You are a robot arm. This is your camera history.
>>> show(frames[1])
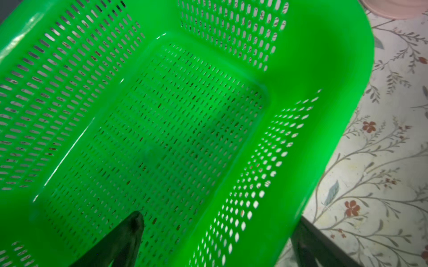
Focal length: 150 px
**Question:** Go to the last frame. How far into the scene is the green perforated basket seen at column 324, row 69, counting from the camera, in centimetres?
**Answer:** 11.2

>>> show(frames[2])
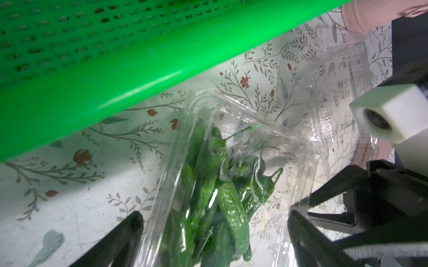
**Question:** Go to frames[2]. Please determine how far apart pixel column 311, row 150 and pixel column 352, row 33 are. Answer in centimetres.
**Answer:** 23.2

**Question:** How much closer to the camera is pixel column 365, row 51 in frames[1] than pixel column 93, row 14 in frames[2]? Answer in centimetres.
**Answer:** 2.4

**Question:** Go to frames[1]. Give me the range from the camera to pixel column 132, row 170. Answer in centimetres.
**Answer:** 19.0

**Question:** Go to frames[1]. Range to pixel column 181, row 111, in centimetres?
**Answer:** 19.9

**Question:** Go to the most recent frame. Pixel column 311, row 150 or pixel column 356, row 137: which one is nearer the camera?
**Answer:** pixel column 311, row 150

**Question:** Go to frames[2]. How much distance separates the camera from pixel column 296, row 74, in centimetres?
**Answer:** 22.2

